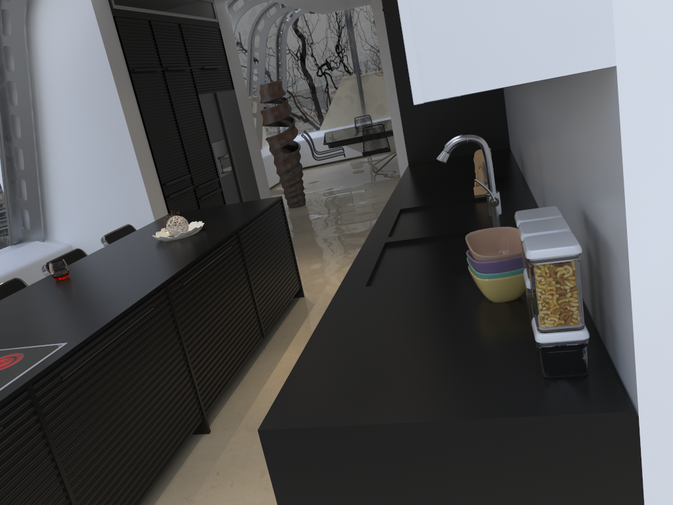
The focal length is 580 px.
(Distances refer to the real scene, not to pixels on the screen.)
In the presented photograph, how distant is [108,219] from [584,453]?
16.8 feet

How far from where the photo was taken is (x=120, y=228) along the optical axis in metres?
4.64

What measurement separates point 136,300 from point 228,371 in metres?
0.93

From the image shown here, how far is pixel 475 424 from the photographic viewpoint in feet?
4.07

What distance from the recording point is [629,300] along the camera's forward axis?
3.64ft

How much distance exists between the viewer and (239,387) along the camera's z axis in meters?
3.48

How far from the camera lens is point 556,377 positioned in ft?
4.31

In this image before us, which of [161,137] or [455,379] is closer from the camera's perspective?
[455,379]

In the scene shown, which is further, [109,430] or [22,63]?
[22,63]

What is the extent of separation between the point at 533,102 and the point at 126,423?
2.14 m

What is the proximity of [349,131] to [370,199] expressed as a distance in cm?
294

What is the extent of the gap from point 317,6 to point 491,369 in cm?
936

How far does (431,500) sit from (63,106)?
16.8ft

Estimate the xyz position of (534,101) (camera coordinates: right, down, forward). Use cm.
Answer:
(80, -61, 235)

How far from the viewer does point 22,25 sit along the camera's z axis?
5.01 m

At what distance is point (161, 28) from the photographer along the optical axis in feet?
19.4

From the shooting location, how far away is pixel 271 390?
337cm

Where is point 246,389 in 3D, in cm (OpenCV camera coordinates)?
(-53, 81, 343)

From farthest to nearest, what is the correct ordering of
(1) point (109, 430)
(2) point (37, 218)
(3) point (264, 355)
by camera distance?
1. (2) point (37, 218)
2. (3) point (264, 355)
3. (1) point (109, 430)

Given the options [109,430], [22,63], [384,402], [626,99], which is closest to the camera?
[626,99]

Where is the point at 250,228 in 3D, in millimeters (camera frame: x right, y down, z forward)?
(-580, -161, 3913)

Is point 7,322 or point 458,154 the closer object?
point 7,322

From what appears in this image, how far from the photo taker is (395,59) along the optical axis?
4.60 m
